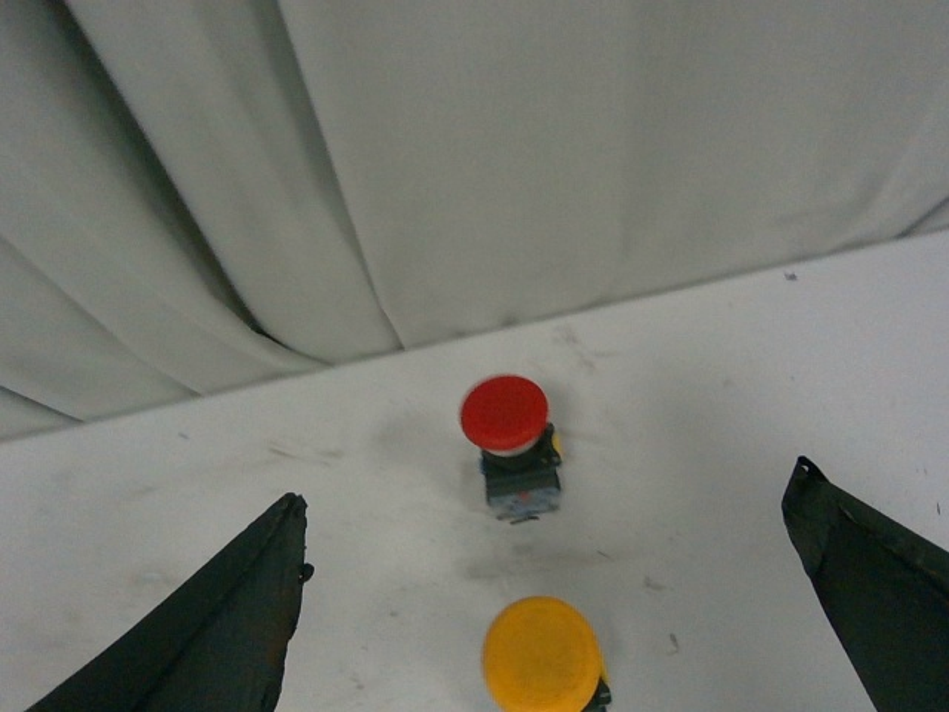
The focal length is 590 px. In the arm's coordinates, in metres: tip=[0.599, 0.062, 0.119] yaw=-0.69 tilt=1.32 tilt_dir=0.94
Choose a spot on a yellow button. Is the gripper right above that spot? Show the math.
Yellow button: pixel (543, 650)
Spot straight below the gripper: (574, 692)
Offset right in the image ≈ -0.009 m
Offset up in the image ≈ 0.012 m
Image right, in the arm's axes = (cos(yaw), sin(yaw)) = (cos(-0.69), sin(-0.69)) = (0.771, -0.637)
Image up, in the arm's axes = (-sin(yaw), cos(yaw)) = (0.637, 0.771)
Move = offset right · image right + offset up · image up = -0.009 · (0.771, -0.637) + 0.012 · (0.637, 0.771) = (0.001, 0.015) m
Goal = tip + move = (0.599, 0.062) + (0.001, 0.015) = (0.600, 0.077) m
Distance to move = √(0.001² + 0.015²) = 0.015 m
Lined up (within 0.02 m)? 0.015 < 0.02, so yes
